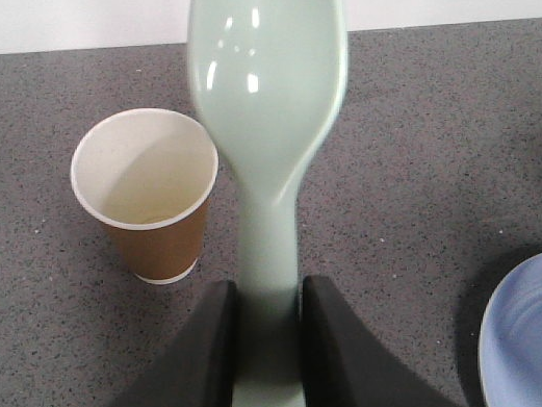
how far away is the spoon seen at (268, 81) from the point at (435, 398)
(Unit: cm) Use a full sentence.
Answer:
The Euclidean distance from the point at (435, 398) to the spoon seen at (268, 81) measures 7.4 centimetres.
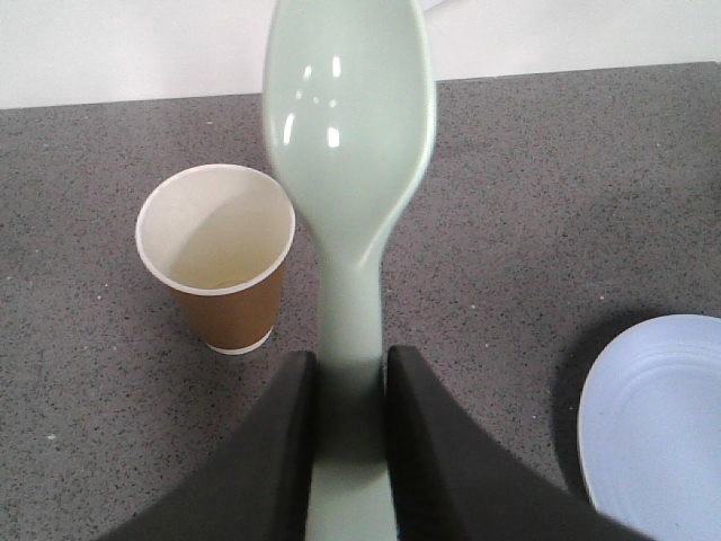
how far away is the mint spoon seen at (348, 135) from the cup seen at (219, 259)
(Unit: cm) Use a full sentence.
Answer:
The Euclidean distance from the cup seen at (219, 259) to the mint spoon seen at (348, 135) measures 29.5 centimetres.
